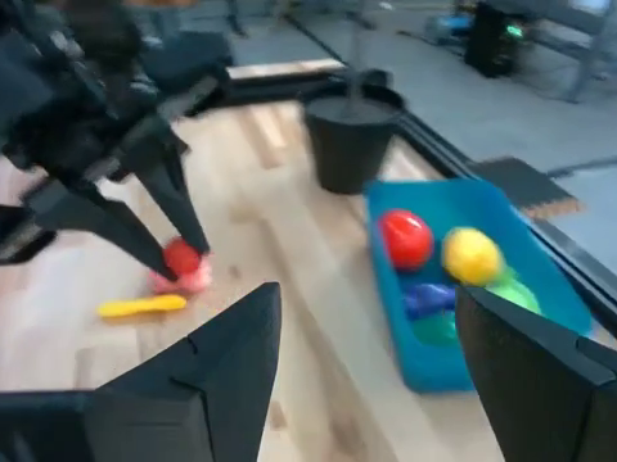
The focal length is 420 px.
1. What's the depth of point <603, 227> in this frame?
68.6 inches
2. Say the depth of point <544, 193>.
73.1 inches
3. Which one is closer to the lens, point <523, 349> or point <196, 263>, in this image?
point <523, 349>
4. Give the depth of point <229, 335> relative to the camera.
3.0 inches
